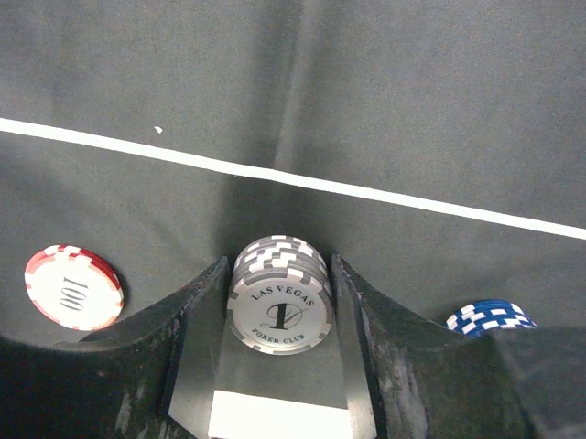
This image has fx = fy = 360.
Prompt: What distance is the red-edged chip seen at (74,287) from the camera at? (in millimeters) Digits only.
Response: 151

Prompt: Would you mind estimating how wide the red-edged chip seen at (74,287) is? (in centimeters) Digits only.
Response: 4.2

